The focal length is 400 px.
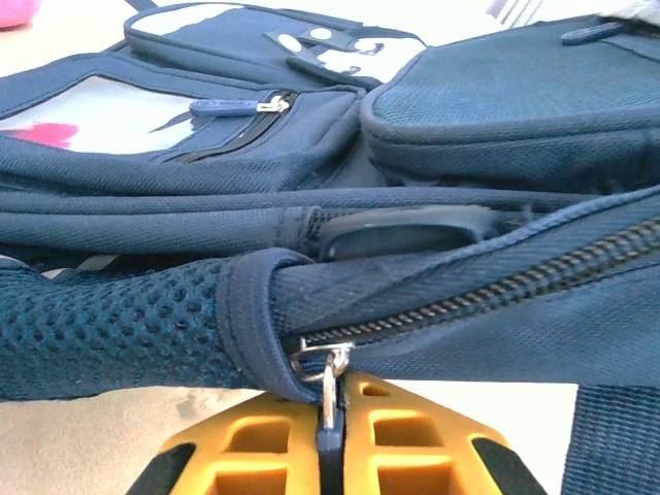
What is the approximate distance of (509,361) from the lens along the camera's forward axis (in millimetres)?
89

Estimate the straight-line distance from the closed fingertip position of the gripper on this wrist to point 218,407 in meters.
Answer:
0.12

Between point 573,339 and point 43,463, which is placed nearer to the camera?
point 573,339

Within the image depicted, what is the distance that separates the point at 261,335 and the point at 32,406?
0.505 feet

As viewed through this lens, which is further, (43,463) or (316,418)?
(43,463)

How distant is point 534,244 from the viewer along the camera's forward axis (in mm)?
72

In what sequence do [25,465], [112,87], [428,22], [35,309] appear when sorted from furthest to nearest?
[428,22] → [112,87] → [25,465] → [35,309]

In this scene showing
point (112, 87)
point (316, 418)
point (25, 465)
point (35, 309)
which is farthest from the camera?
point (112, 87)

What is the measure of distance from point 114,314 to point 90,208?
45 mm

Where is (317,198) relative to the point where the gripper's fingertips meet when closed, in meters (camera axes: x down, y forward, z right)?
(-0.046, 0.007, -0.003)

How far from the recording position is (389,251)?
0.274 feet

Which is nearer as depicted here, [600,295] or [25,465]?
[600,295]

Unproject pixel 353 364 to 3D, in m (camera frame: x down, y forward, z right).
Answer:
(0.026, 0.086, 0.006)

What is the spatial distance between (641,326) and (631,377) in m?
0.02

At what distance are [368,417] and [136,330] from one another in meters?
0.05

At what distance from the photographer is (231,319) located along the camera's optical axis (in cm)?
7.6

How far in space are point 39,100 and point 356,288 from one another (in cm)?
19.3

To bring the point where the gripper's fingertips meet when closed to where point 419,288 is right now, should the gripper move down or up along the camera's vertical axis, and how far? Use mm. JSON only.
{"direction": "up", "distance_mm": 26}

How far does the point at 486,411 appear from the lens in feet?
0.78

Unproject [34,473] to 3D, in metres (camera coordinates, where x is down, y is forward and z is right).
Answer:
(0.089, 0.155, -0.113)

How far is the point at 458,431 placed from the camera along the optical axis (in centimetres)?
6.4

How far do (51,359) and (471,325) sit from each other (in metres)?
0.09

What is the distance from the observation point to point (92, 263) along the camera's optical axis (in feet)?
0.39

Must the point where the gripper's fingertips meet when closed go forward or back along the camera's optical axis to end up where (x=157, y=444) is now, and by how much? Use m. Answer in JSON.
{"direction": "forward", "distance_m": 0.079}

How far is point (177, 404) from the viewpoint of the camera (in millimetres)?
185

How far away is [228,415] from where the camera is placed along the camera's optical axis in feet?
0.23

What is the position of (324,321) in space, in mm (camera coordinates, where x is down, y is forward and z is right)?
(15, 78, 0)
